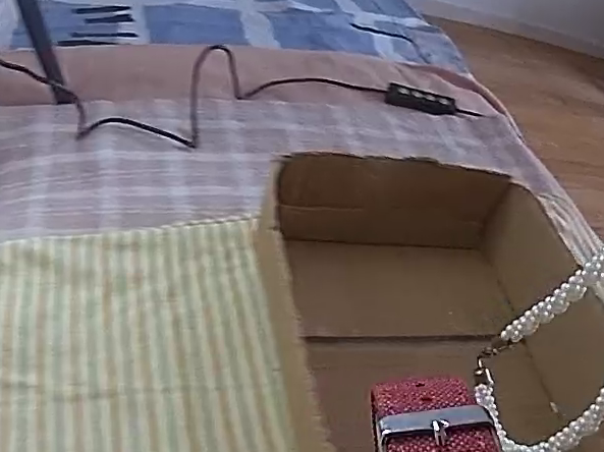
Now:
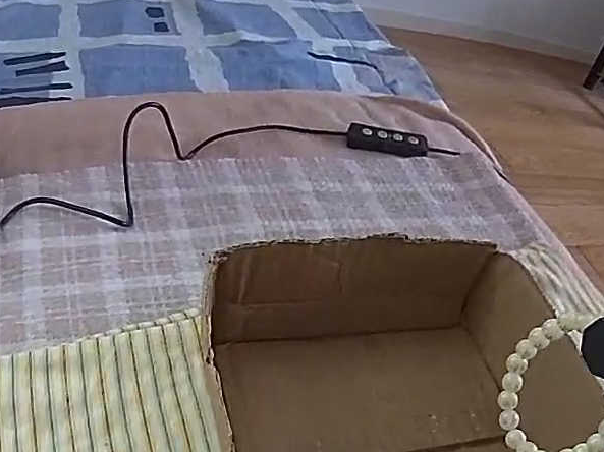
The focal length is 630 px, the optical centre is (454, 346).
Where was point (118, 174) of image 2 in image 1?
[184, 106]
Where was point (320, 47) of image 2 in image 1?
[362, 20]
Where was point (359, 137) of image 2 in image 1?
[396, 96]
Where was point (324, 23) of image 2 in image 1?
[365, 0]
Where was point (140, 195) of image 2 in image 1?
[202, 124]
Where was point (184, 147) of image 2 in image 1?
[243, 89]
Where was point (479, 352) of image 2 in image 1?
[492, 269]
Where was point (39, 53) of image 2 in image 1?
[105, 6]
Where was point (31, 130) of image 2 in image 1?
[105, 66]
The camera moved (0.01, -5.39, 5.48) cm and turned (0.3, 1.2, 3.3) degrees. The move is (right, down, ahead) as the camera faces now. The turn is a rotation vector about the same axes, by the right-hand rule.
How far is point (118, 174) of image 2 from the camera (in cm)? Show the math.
Match in image 1: (184, 106)
Lens distortion: too large to triangulate
Depth ≈ 37.2 cm
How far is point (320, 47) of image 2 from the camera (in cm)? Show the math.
Match in image 1: (362, 20)
Lens distortion: too large to triangulate
Depth ≈ 65.4 cm
